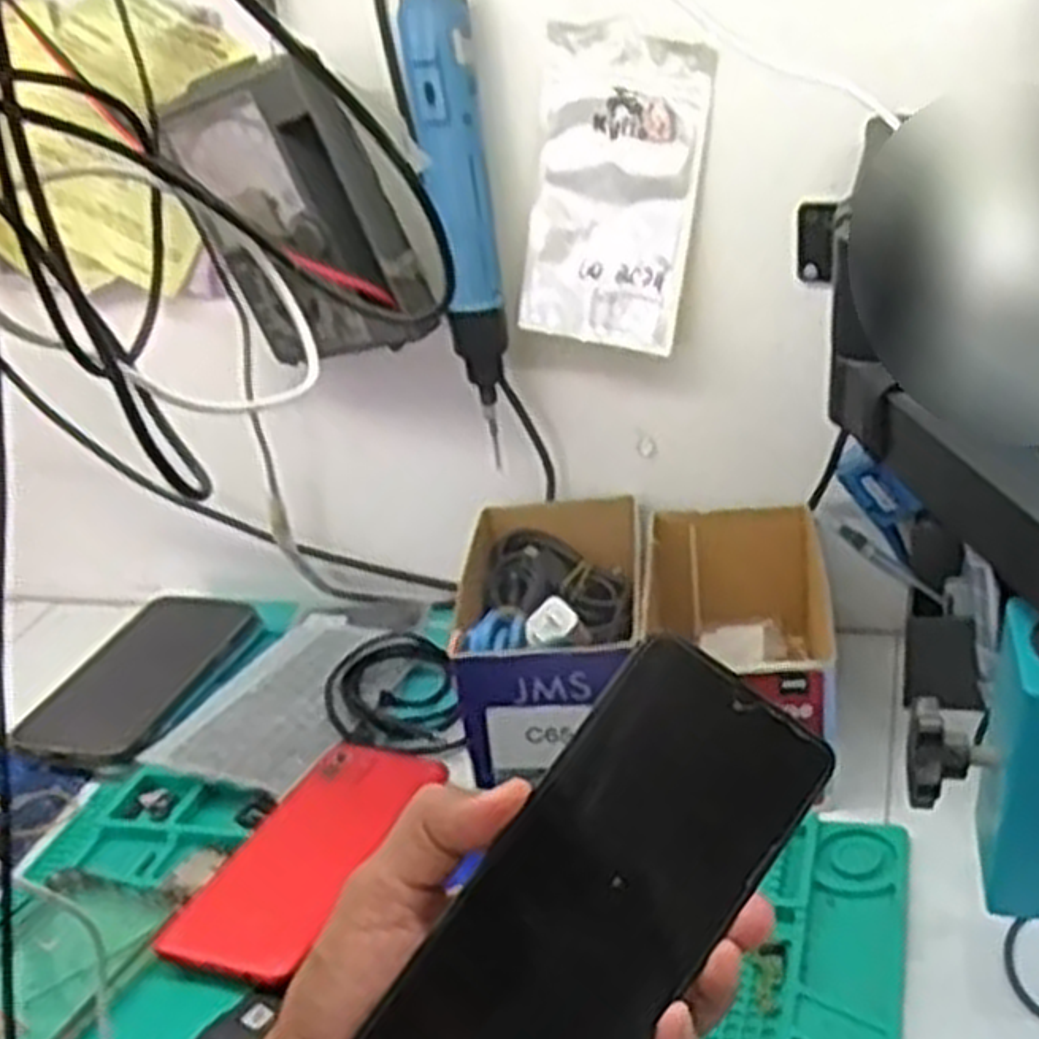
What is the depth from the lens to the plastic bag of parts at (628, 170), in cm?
69.1
